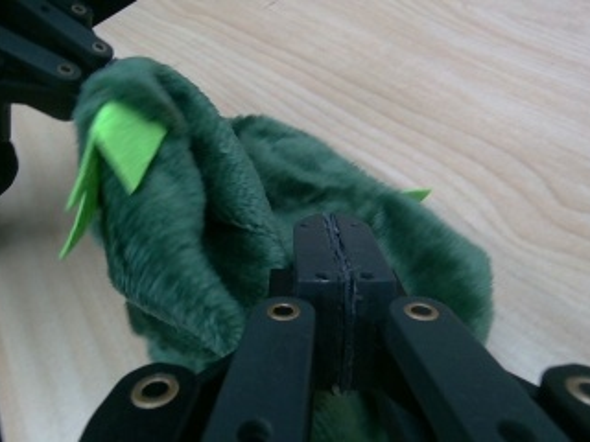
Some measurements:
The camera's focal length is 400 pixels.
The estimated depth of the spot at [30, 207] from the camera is 269 mm.
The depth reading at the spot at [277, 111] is 257 mm.
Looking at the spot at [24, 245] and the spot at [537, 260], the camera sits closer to the spot at [537, 260].
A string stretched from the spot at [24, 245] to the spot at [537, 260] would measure 280 mm.
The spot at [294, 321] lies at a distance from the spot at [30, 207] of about 270 mm.
